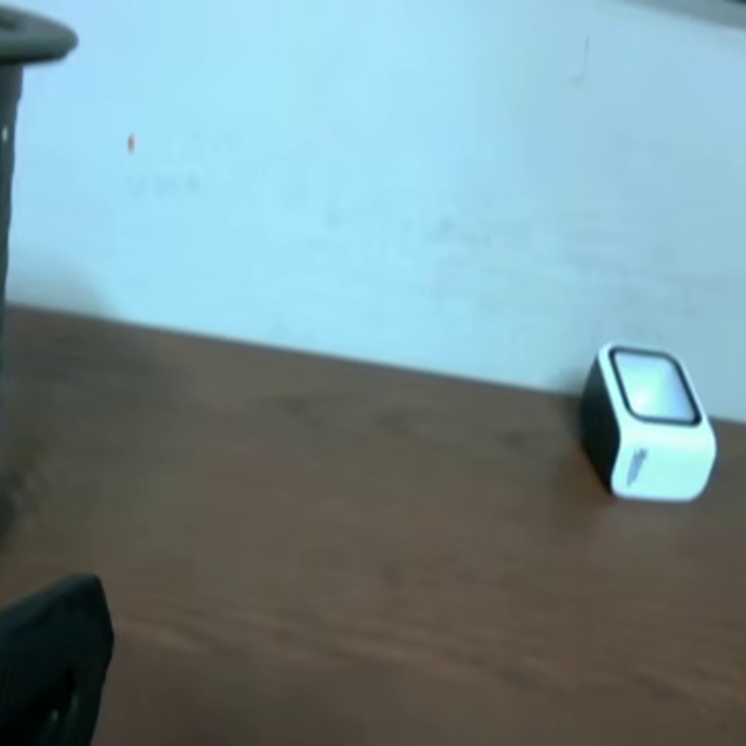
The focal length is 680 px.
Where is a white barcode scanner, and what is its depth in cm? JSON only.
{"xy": [647, 436], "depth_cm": 53.6}
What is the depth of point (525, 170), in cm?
59.6
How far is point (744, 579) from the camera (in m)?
0.503
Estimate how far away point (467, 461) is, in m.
0.565
